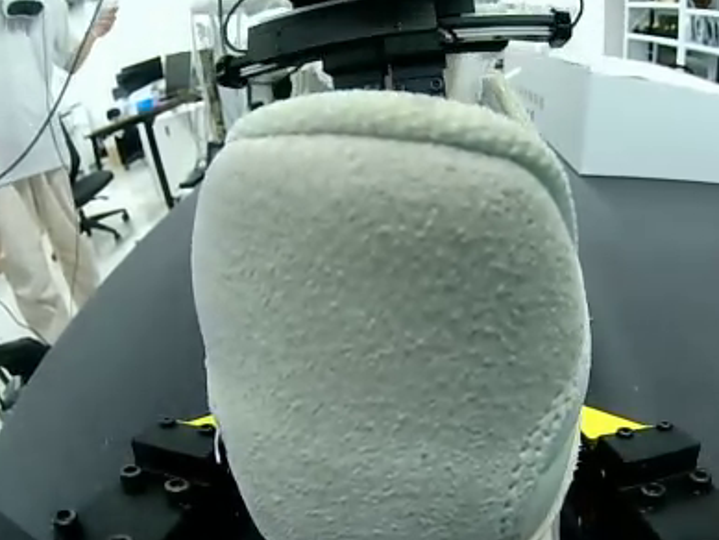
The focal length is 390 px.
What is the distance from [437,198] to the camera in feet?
0.155

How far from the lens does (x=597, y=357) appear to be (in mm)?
144

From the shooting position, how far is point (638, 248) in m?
0.204

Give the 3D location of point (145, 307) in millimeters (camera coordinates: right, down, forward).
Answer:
(-139, 24, 224)

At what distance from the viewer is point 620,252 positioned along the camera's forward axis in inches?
8.05

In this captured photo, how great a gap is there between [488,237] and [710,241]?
0.278m

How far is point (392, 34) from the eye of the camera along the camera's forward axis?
126 millimetres

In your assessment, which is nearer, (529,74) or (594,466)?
(594,466)

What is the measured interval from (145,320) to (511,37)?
0.791 feet

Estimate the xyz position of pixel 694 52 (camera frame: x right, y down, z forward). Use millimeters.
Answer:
(3170, -2186, 2318)

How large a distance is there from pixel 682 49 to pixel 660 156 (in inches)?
157.53

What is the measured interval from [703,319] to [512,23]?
17.4cm

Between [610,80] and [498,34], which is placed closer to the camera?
[498,34]

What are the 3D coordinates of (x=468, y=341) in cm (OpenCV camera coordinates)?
(1.4, 0.9, 4.9)

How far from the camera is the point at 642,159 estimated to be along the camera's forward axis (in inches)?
11.23

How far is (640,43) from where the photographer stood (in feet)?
10.523

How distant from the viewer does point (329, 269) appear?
0.169 feet

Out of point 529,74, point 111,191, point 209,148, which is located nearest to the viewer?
point 529,74

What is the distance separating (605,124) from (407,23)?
25.1 centimetres

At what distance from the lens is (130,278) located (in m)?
0.260

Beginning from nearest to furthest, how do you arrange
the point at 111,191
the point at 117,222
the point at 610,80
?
1. the point at 610,80
2. the point at 117,222
3. the point at 111,191

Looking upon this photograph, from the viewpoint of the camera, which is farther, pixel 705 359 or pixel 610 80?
pixel 610 80

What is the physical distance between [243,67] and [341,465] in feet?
0.525
